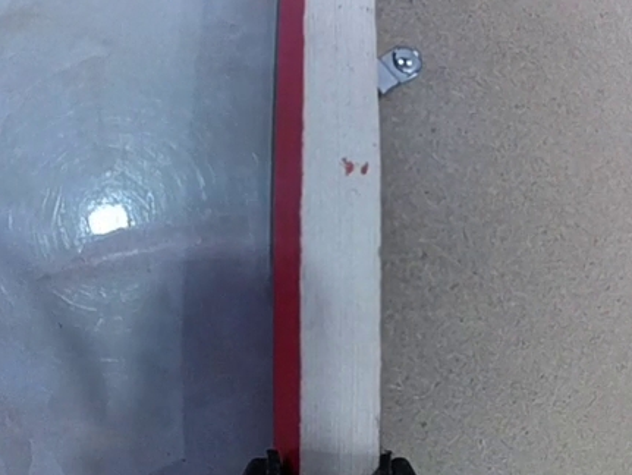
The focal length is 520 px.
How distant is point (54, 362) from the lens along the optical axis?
101mm

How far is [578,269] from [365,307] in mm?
76

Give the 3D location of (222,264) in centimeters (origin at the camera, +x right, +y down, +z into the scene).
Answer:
(-2.1, 0.6, 11.4)

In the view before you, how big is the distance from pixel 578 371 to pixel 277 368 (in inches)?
3.34

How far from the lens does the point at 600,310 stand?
133 mm

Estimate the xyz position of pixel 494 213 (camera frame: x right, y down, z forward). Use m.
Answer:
(0.045, -0.006, 0.127)

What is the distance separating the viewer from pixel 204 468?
4.26 inches

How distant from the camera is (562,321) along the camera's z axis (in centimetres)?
12.9

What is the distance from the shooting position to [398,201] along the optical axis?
12.0 cm

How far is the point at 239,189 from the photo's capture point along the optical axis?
11.7 cm

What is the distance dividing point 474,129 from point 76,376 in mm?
113

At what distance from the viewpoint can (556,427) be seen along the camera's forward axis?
125 mm

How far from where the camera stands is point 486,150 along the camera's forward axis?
0.13 meters

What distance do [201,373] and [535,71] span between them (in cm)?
12.2

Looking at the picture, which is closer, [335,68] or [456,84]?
[335,68]

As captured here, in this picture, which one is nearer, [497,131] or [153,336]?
[153,336]

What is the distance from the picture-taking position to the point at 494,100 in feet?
0.43

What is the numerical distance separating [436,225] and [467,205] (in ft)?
0.03

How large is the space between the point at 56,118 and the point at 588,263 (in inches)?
5.66

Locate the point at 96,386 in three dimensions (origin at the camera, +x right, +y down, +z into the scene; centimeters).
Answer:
(-4.8, 3.3, 10.3)
